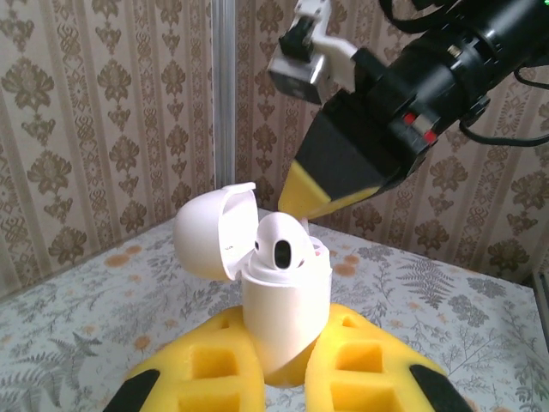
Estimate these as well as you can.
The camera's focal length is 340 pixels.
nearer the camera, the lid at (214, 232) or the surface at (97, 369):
the lid at (214, 232)
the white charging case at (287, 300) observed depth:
6.8 cm
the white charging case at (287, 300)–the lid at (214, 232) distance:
2.0 cm
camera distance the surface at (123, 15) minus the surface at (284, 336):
51.0 cm
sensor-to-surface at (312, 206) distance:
21.0 cm
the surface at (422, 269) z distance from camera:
62.6 cm
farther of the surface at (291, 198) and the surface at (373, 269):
the surface at (373, 269)
